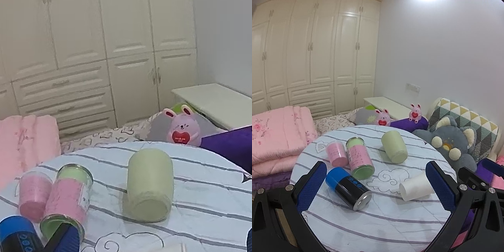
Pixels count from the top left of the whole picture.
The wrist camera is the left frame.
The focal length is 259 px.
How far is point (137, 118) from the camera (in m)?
2.25
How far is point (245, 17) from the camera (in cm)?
139.0
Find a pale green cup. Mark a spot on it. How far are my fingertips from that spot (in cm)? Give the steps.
Where the fingertips would meet: pixel (164, 232), depth ≈ 12.9 cm
Pale green cup: pixel (148, 185), depth ≈ 36.7 cm
Forward = object depth - fingertip depth = 36.7 - 12.9 = 23.8 cm
Right of the fingertips ≈ -2.1 cm
Down from the fingertips ≈ -0.1 cm
Total distance = sqrt(forward^2 + right^2 + down^2) = sqrt(23.8^2 + (-2.1)^2 + (-0.1)^2) = 23.9 cm
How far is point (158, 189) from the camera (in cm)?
36.5
